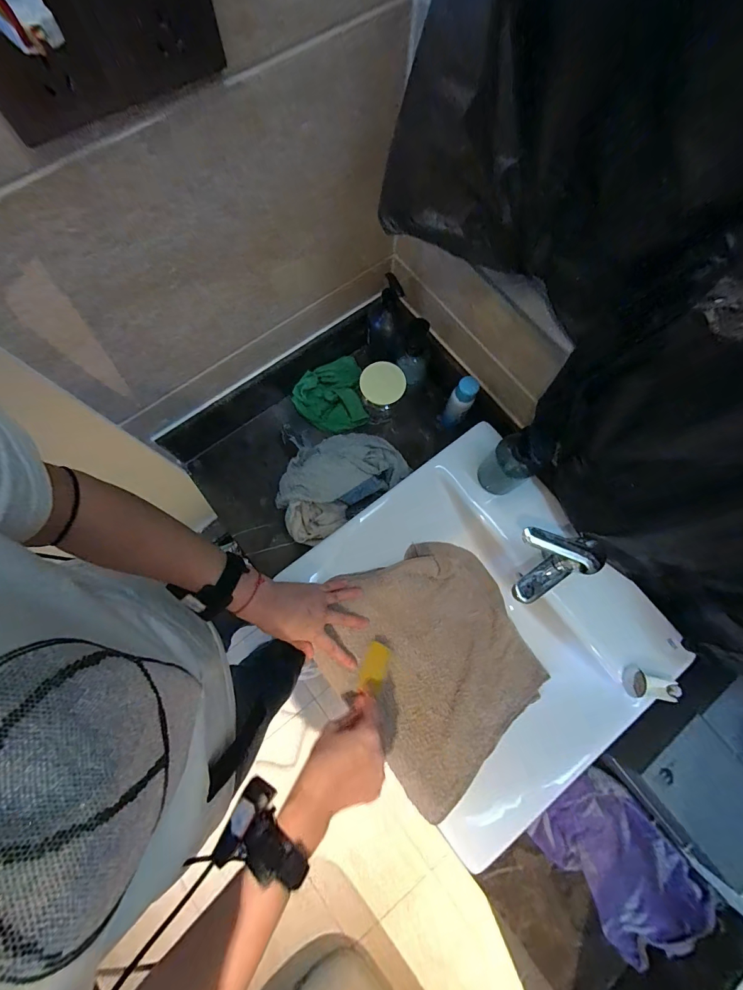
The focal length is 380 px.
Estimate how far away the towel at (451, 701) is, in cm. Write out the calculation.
Endpoints: (347, 577), (468, 789)
Actual size: about 37.9 cm
Apparent size = sqrt((468 - 347)^2 + (789 - 577)^2) = 244 px
Distance = focal length * actual size / apparent size = 380 * 37.9 / 244 = 59.0 cm
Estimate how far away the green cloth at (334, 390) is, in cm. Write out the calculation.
Endpoints: (338, 358), (338, 434)
Actual size: about 15.2 cm
Apparent size = 434 - 358 = 76 px
Distance = focal length * actual size / apparent size = 380 * 15.2 / 76 = 76.0 cm
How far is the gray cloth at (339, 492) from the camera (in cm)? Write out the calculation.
Endpoints: (288, 532), (397, 449)
Actual size: about 25.3 cm
Apparent size = sqrt((397 - 288)^2 + (532 - 449)^2) = 137 px
Distance = focal length * actual size / apparent size = 380 * 25.3 / 137 = 70.2 cm
